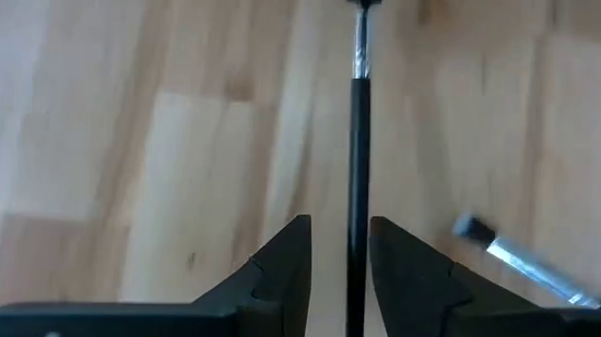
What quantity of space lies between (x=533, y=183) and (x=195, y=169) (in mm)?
113

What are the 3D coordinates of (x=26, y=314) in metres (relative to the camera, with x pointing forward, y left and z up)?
(0.034, 0.026, -0.014)

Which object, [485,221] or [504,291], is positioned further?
[485,221]

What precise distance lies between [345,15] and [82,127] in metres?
0.096

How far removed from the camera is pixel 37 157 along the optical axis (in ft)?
0.389

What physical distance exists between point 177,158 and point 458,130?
9.4 cm

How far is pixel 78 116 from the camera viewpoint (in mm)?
119

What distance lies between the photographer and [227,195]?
0.117 m

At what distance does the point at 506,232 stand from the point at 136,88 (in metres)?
0.132

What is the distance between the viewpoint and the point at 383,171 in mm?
117

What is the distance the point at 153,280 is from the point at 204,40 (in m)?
0.081

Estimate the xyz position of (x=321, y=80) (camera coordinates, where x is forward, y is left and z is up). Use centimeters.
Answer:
(11.9, -0.7, 3.0)

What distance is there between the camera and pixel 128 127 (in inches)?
4.68

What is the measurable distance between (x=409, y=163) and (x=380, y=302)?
4.7 cm

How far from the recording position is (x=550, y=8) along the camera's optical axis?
0.120 m

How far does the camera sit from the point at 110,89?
120mm

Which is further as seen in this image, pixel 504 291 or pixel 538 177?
pixel 538 177

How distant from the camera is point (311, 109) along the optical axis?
0.389 feet

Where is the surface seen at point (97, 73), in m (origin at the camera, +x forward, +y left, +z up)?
(0.121, 0.068, 0.032)

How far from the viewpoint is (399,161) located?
0.117 m
